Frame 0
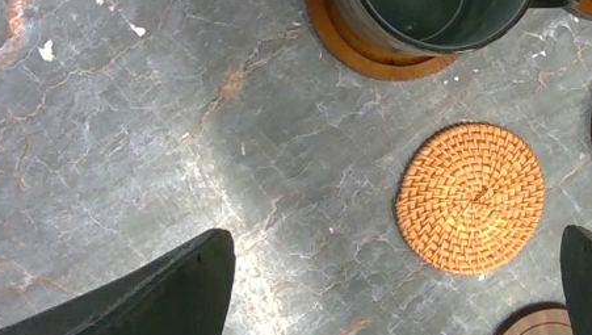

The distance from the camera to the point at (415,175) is 34.6cm.
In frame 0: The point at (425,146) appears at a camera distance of 34.5cm.
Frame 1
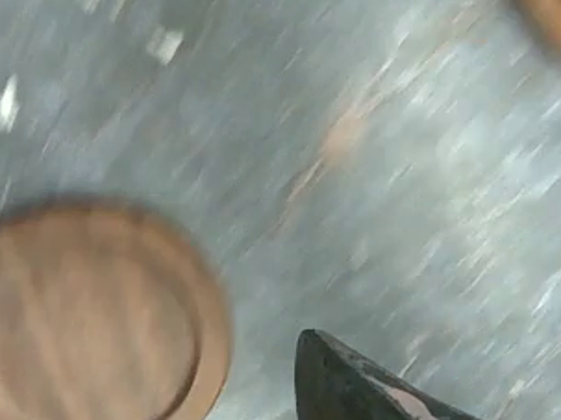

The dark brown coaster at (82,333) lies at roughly 23.6cm from the camera.
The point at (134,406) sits 24.5cm from the camera.
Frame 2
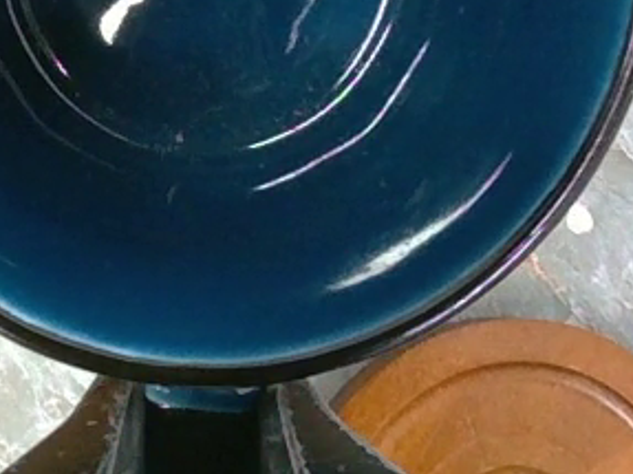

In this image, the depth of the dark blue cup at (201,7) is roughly 13.5cm.
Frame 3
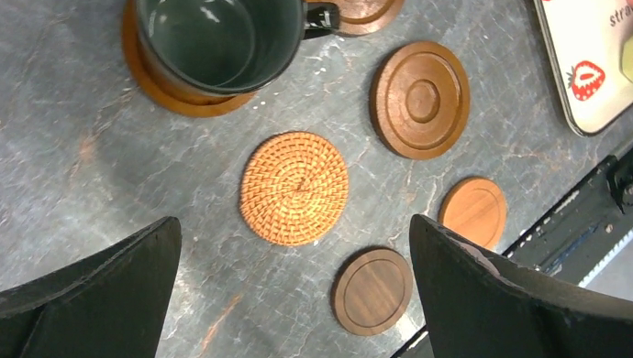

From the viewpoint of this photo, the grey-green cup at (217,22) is 28.4cm away.
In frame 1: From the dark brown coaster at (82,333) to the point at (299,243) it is 7.1cm.
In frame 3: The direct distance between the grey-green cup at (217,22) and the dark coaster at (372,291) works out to 27.6cm.
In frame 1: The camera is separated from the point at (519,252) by 26.4cm.
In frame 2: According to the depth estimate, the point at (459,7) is 13.1cm from the camera.
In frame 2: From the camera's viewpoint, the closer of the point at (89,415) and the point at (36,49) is the point at (89,415).
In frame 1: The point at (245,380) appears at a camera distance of 25.5cm.
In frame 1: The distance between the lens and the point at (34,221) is 22.3cm.
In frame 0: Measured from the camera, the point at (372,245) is 35.6cm away.
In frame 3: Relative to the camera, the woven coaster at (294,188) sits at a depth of 33.6cm.
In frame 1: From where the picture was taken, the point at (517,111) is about 25.2cm away.
